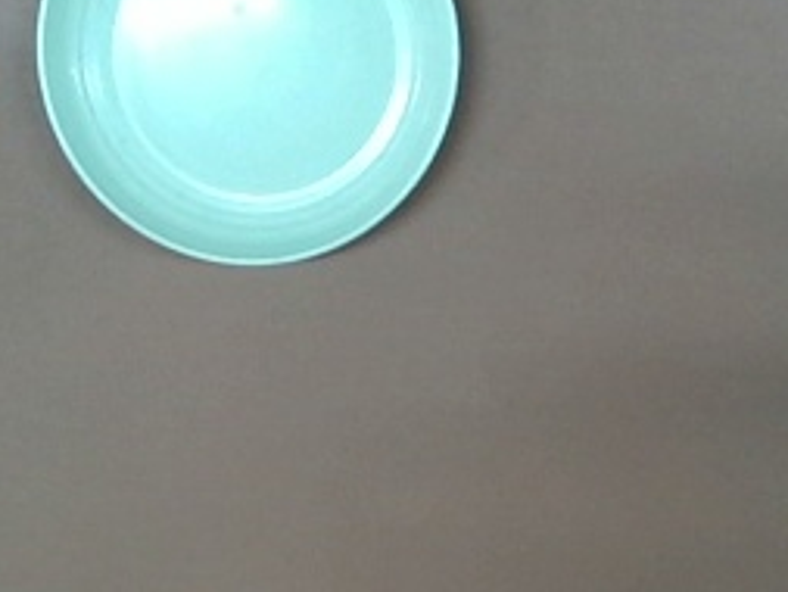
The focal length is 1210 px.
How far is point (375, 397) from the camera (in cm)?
62.2
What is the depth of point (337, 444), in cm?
62.8
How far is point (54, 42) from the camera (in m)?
0.57
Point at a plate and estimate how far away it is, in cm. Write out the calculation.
Location: (247, 26)
Edge pixels: (38, 49), (459, 49)
Size in the image = 459 - 38 = 421 px
Physical size: about 19.9 cm
Distance = focal length * physical size / size in the image = 1210 * 19.9 / 421 = 57.2 cm
